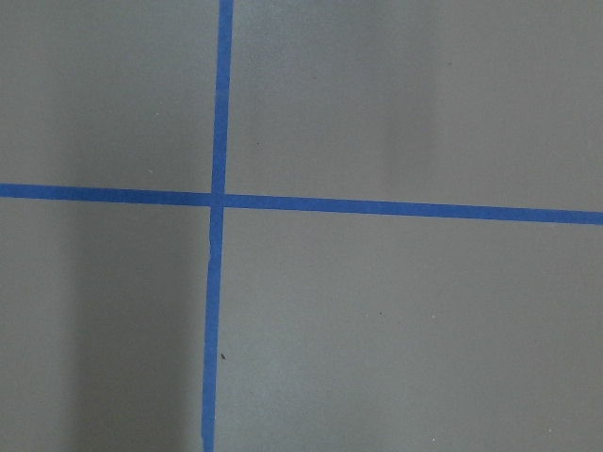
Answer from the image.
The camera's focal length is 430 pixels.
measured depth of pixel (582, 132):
340 millimeters
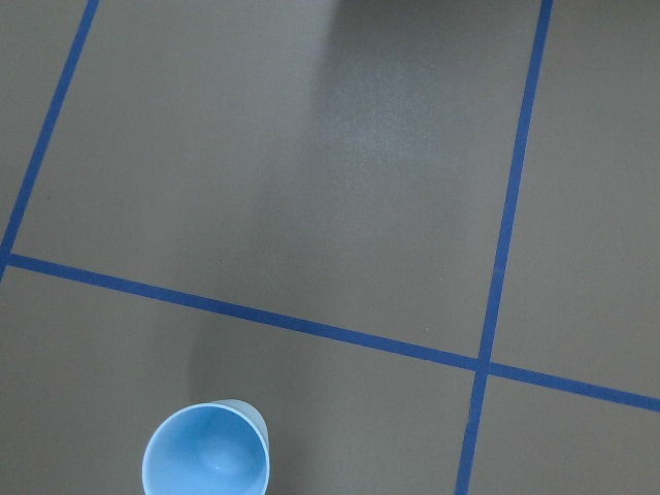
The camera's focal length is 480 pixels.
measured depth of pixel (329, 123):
413 millimeters
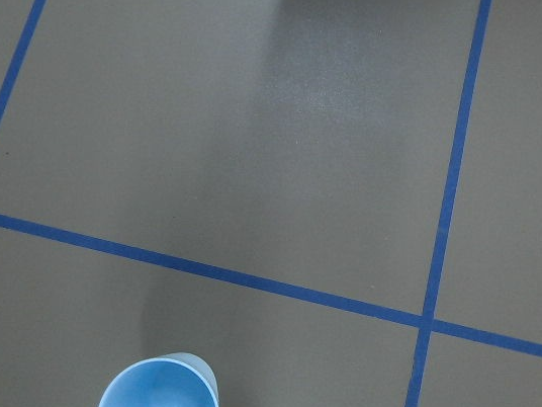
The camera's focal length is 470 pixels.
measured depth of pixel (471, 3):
428 millimeters
